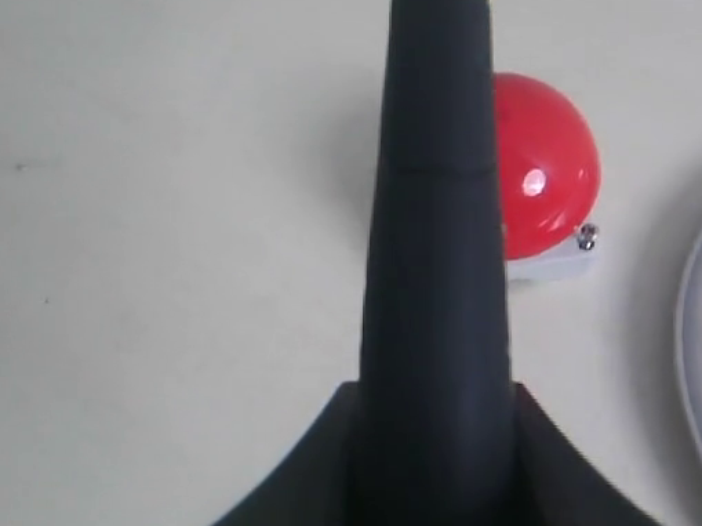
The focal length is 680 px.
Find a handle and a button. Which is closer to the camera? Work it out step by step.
Handle: at (437, 211), depth ≈ 9.4 cm
Button: at (549, 177), depth ≈ 26.2 cm
Compare the depths: 9.4 < 26.2
Closer: handle
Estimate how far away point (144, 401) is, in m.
0.313
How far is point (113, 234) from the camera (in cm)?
36.0
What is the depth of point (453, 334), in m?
0.086
